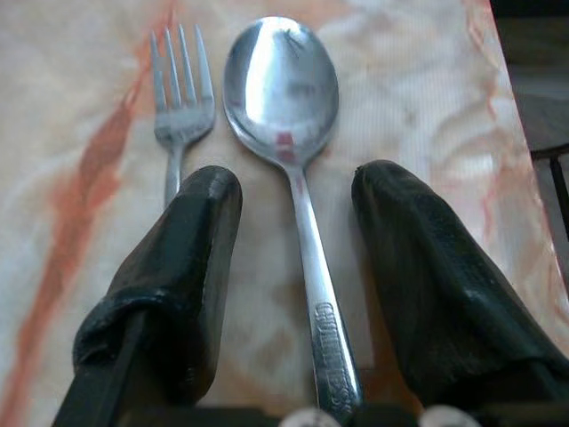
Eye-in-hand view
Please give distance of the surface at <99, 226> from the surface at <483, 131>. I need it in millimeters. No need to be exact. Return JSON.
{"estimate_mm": 130}
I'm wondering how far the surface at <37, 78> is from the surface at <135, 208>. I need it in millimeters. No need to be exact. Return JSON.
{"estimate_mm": 100}
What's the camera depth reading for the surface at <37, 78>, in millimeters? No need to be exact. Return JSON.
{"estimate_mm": 165}
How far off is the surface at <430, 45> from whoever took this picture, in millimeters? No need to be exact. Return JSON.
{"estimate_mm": 143}
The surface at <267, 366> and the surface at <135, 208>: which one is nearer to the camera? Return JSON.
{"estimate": "surface at <267, 366>"}
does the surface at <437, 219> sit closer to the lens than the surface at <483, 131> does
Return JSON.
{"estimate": true}
